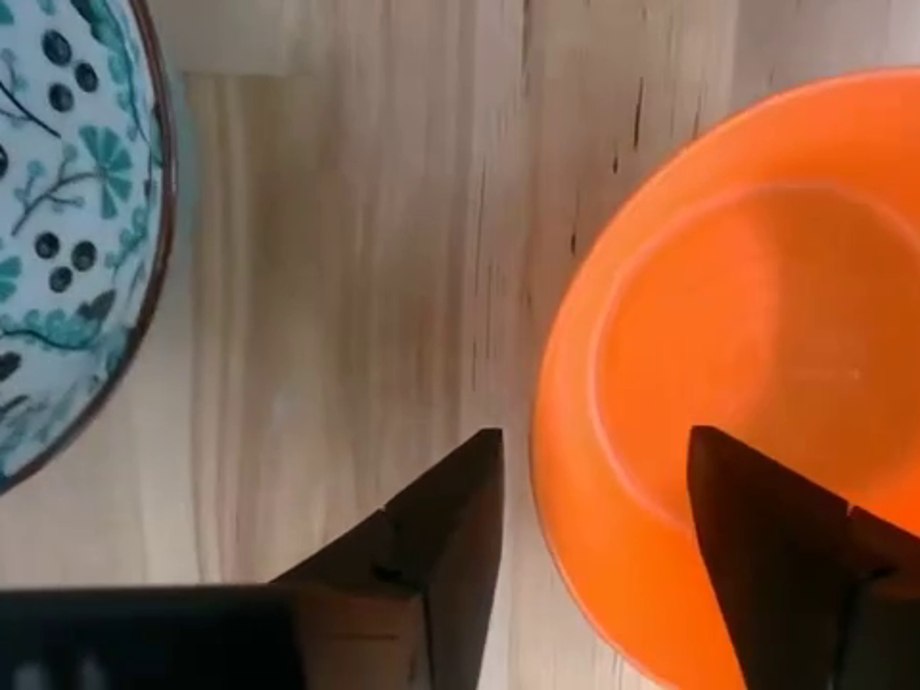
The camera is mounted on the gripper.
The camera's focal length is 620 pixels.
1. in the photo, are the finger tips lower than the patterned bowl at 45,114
yes
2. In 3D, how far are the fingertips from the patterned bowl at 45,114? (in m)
0.124
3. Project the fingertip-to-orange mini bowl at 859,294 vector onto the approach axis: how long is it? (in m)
0.037
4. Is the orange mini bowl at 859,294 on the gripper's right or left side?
right
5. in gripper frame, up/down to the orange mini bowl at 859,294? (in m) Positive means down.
-0.019
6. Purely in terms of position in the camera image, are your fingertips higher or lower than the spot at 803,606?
higher
